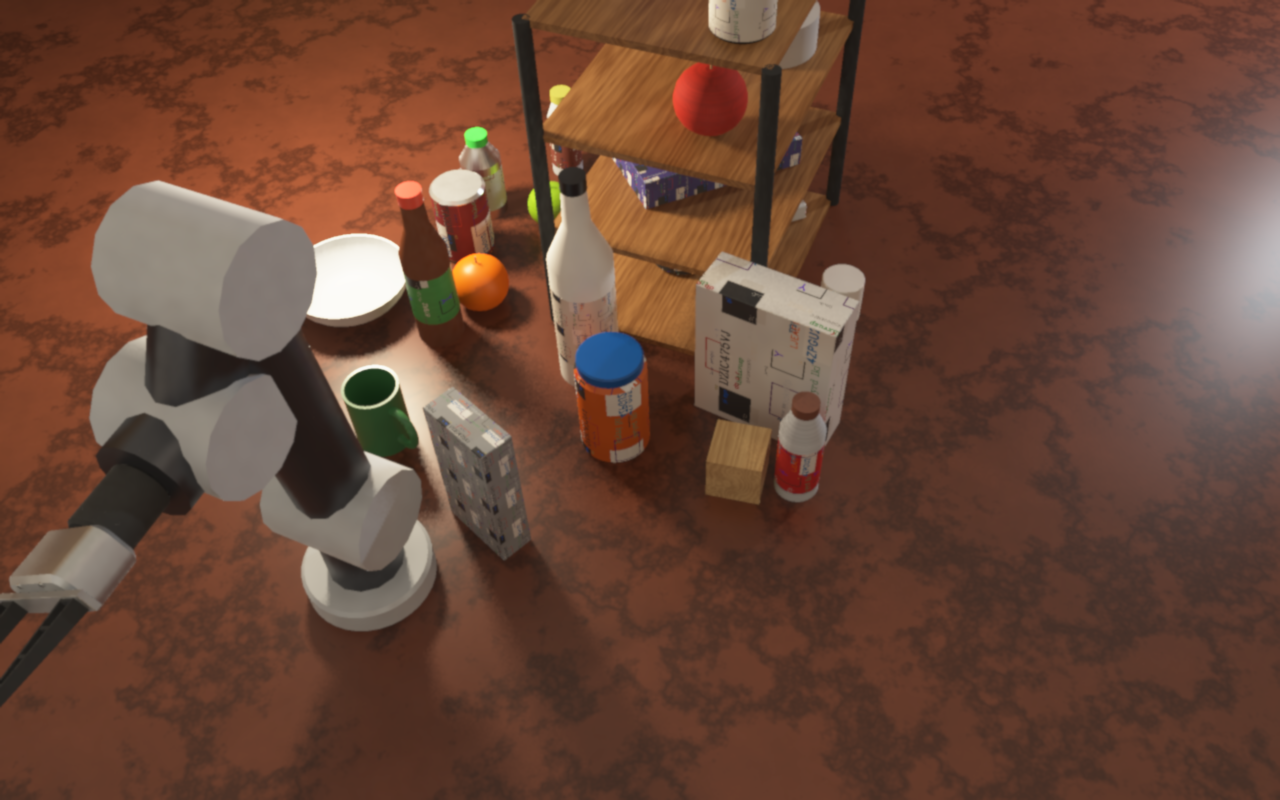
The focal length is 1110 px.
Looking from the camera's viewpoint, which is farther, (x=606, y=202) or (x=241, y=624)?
(x=606, y=202)

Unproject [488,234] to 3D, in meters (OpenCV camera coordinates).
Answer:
(-0.207, -0.227, 1.515)

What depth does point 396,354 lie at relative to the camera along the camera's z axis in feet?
4.670

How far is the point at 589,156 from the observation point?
5.510 ft

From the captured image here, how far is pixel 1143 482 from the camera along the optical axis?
4.123 feet

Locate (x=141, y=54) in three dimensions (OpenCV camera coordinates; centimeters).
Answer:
(-85.7, -59.4, 190.4)

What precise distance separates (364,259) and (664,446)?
519mm

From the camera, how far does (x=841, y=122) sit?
1.478 m

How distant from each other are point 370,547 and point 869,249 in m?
0.816

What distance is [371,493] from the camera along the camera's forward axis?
104.2 cm

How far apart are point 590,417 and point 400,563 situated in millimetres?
260

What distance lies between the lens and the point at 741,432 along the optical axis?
1243 millimetres

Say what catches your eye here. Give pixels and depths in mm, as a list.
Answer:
- jar [612,396]: 1202 mm
- bottle [800,449]: 1182 mm

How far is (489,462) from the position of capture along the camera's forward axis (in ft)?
3.575

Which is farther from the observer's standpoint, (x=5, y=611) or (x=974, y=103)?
(x=974, y=103)

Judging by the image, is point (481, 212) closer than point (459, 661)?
No

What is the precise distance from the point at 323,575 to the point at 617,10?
66.3 centimetres

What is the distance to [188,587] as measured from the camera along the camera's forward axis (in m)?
1.206
